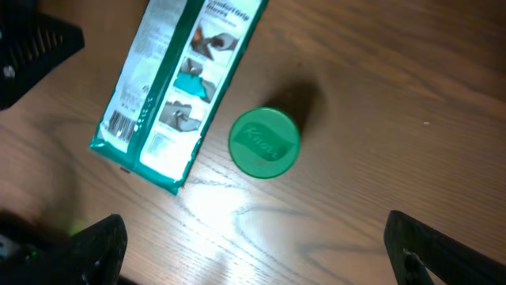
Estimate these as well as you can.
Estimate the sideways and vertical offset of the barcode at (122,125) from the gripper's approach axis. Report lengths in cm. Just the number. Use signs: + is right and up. [-16.7, -4.7]
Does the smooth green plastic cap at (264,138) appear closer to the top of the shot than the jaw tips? yes
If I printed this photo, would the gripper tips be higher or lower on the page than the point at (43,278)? higher
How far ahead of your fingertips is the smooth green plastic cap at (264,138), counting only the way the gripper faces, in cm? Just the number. 14.0
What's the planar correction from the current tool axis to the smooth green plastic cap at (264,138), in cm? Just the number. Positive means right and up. [1.1, -2.2]
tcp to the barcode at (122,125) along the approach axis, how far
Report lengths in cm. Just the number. 23.4
